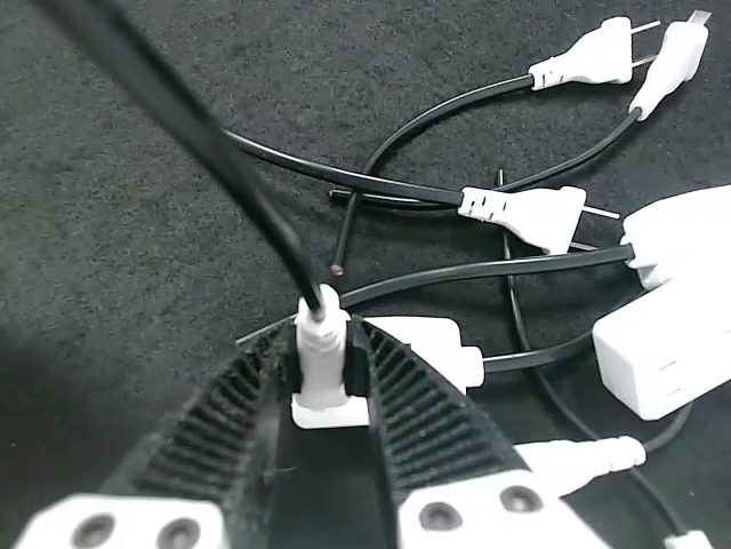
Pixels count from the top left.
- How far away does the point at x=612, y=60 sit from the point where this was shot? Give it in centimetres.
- 20.1 cm
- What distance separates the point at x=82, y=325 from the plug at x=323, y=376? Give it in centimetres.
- 8.4 cm
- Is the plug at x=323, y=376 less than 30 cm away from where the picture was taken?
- yep
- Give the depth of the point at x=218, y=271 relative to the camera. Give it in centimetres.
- 17.0 cm
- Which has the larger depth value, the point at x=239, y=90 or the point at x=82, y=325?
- the point at x=239, y=90
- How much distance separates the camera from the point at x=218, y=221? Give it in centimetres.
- 17.6 cm
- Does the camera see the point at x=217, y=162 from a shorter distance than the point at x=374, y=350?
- yep
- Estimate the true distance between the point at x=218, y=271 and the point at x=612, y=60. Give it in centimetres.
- 16.8 cm
